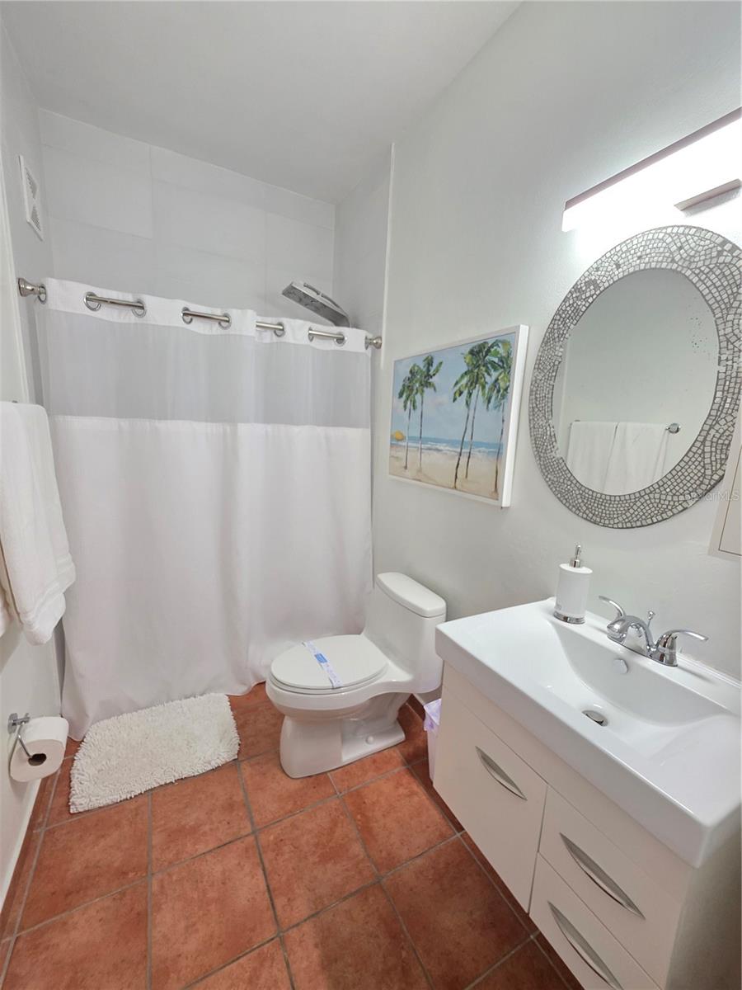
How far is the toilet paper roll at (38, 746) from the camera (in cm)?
115.5
